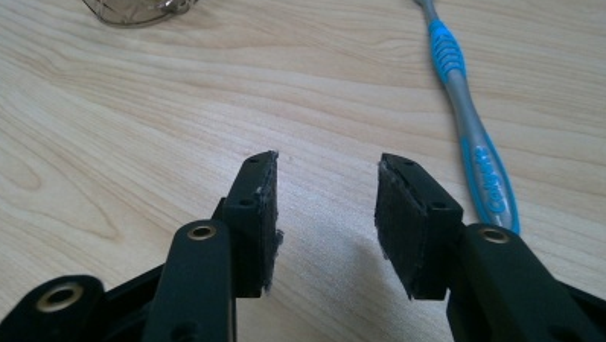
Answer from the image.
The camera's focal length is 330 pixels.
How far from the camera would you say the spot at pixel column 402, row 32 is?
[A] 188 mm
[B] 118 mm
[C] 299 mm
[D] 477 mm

A

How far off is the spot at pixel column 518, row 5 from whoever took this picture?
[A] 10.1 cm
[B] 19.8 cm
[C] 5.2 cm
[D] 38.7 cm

B

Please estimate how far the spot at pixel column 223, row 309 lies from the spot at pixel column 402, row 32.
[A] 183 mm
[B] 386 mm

A

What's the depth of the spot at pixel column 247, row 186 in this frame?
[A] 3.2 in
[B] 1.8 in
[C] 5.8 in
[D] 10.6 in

A

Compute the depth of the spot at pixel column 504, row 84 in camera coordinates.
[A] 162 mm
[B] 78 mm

A

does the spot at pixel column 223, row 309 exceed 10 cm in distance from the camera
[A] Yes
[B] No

B

